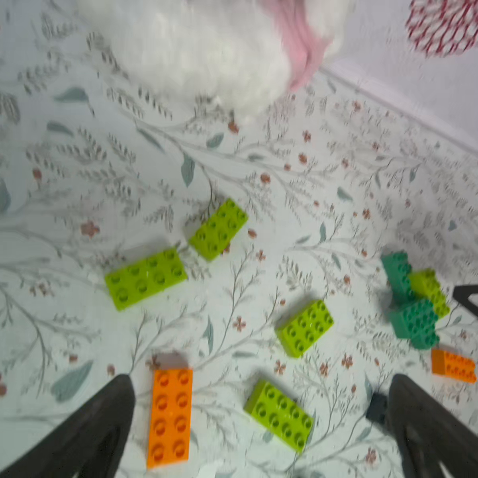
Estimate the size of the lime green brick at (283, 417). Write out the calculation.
Physical size ≈ 6.9 cm
Endpoints: (252, 393), (308, 437)
Size in pixels = √((308 - 252)² + (437 - 393)²) = 71 px
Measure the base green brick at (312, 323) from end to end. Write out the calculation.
Physical size ≈ 6.5 cm
Endpoints: (283, 347), (328, 311)
Size in pixels = √((328 - 283)² + (347 - 311)²) = 58 px
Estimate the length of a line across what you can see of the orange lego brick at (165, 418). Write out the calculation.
Physical size ≈ 3.1 cm
Endpoints: (150, 418), (190, 420)
Size in pixels = √((190 - 150)² + (420 - 418)²) = 40 px
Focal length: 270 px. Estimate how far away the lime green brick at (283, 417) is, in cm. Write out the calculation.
Distance = focal length · physical size / size in pixels = 270 · 6.9 / 71 = 26.2 cm
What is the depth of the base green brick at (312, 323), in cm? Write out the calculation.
Distance = focal length · physical size / size in pixels = 270 · 6.5 / 58 = 30.3 cm
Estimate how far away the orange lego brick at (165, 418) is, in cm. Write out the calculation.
Distance = focal length · physical size / size in pixels = 270 · 3.1 / 40 = 20.9 cm
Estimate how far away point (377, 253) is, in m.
0.398
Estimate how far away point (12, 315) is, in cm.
20.8
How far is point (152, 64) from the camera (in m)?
0.201
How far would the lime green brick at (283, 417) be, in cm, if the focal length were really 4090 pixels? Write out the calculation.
Distance = focal length · physical size / size in pixels = 4090 · 6.9 / 71 = 397.5 cm
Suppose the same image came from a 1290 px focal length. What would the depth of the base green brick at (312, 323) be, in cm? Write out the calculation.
Distance = focal length · physical size / size in pixels = 1290 · 6.5 / 58 = 144.6 cm
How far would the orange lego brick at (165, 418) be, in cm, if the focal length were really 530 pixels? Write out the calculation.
Distance = focal length · physical size / size in pixels = 530 · 3.1 / 40 = 41.1 cm
